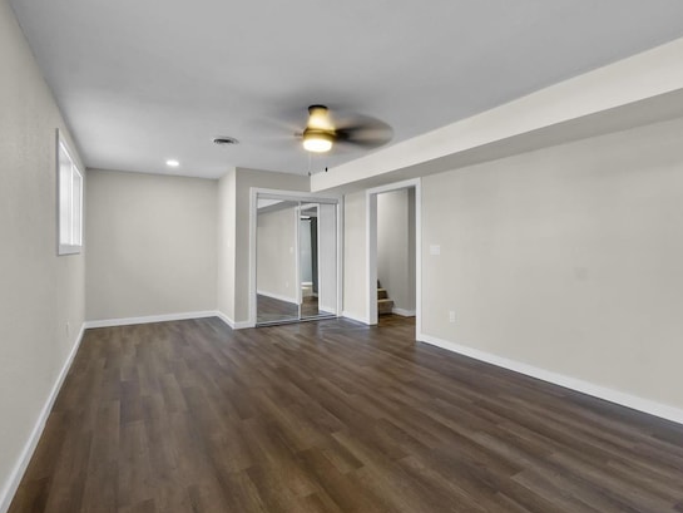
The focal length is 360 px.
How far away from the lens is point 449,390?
10.4ft

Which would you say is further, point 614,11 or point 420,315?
point 420,315

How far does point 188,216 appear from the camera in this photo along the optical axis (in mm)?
6234

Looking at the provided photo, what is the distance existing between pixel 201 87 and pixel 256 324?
12.3 ft

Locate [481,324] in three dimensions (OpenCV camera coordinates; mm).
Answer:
(1568, 755, 4074)

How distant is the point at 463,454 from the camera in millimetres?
2198

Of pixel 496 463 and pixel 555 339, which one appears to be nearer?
pixel 496 463

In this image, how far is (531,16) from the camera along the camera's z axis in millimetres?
1954

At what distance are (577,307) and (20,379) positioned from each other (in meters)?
4.06

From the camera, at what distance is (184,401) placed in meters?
2.93

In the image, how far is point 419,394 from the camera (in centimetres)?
310

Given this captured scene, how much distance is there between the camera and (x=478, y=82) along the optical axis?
106 inches

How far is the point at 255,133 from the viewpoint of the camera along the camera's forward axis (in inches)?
150

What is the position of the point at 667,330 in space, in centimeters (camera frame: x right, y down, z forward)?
(241, 55, 270)

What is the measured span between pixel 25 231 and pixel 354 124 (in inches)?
105

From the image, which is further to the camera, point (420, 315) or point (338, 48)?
point (420, 315)

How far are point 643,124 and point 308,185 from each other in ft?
14.6

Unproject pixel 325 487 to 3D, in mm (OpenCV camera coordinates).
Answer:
(-84, 1192, 1889)

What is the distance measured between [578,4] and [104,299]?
648 centimetres

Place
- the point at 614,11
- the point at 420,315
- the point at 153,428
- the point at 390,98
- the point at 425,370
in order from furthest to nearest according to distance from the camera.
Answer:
the point at 420,315 → the point at 425,370 → the point at 390,98 → the point at 153,428 → the point at 614,11

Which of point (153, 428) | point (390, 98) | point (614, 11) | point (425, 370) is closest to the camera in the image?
point (614, 11)

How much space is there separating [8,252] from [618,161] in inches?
163

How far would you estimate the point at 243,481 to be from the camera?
1.95 m
